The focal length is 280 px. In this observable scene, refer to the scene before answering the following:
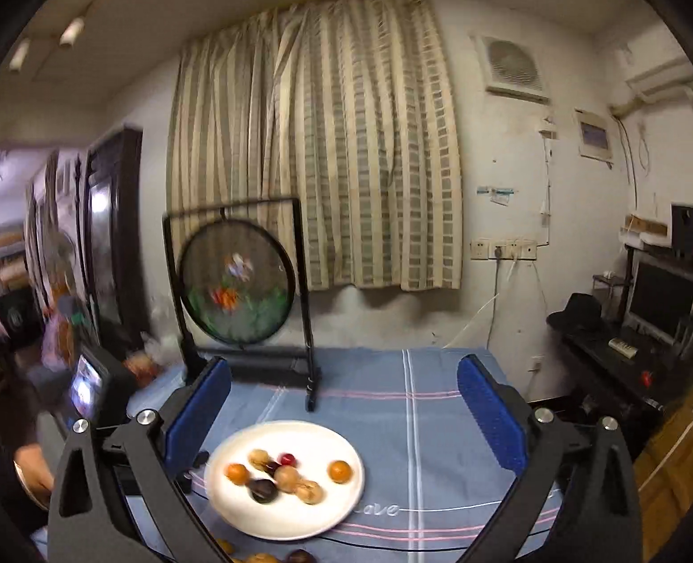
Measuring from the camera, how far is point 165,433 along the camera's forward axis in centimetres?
6.1

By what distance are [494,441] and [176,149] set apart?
1.596m

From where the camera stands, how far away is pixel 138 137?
1168mm

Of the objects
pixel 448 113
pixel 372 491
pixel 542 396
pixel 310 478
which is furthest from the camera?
pixel 542 396

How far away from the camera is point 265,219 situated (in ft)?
1.783

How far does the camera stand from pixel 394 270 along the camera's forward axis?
3.663ft

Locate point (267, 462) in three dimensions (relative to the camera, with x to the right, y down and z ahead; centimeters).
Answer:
(-13.1, 29.9, 36.9)

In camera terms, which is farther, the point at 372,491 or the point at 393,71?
the point at 393,71

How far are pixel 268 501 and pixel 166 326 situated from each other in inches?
56.54

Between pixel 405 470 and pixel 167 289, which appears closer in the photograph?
pixel 405 470

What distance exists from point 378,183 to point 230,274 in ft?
2.236

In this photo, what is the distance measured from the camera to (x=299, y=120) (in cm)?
96.7

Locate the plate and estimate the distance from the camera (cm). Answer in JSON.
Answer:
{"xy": [344, 501], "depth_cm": 30.0}

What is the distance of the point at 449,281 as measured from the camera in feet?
3.323

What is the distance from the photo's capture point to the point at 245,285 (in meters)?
0.569

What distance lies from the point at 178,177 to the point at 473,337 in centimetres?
164.5

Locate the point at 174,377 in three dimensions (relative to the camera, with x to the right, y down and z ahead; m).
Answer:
(-0.484, 0.270, 0.626)

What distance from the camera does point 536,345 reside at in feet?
3.622
